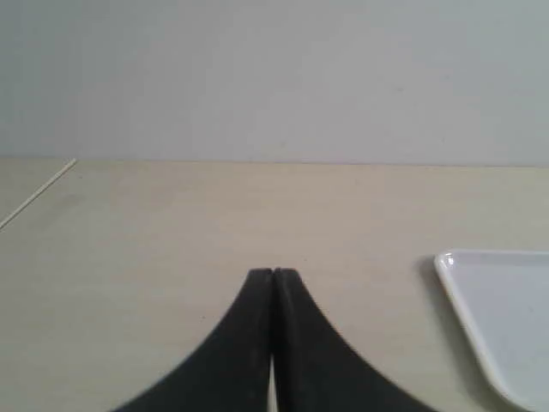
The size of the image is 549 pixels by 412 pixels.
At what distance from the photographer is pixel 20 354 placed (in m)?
0.353

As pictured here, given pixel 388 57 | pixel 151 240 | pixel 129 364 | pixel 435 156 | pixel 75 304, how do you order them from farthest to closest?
pixel 435 156 → pixel 388 57 → pixel 151 240 → pixel 75 304 → pixel 129 364

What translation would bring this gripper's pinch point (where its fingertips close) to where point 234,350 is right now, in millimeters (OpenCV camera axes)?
(-8, -3, -44)

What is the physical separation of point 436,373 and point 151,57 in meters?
0.523

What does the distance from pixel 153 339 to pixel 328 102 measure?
407mm

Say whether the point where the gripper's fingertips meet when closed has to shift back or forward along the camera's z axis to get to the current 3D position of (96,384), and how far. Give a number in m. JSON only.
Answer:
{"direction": "forward", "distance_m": 0.206}

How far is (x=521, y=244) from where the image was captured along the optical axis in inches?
18.84

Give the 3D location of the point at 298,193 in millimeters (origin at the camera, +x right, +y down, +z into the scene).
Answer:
(36, 9, 593)

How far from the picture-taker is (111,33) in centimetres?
59.2

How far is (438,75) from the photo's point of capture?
0.591 metres

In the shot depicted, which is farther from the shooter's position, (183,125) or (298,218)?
(183,125)

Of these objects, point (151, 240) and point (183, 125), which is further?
point (183, 125)

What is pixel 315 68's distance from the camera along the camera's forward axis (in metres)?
0.597

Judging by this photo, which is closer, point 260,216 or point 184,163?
point 260,216

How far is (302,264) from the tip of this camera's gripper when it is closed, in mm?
338

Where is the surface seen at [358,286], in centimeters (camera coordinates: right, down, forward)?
(8.5, 9.9, 42.0)

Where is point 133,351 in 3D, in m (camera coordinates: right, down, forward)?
(-0.116, 0.136, 0.353)

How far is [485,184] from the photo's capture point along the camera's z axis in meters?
0.608

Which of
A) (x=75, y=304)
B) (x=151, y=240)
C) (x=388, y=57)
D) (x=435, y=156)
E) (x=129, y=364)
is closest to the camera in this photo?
(x=129, y=364)

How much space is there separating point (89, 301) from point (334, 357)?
0.389 m

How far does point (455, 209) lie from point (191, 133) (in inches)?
15.68

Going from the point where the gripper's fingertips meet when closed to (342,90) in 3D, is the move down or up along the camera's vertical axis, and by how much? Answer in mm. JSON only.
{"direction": "up", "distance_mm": 171}

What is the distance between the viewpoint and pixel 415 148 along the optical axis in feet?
2.140

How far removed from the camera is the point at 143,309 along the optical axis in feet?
1.302

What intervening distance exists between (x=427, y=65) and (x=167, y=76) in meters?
0.368

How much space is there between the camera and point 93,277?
43.8cm

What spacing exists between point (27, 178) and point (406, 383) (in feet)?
1.949
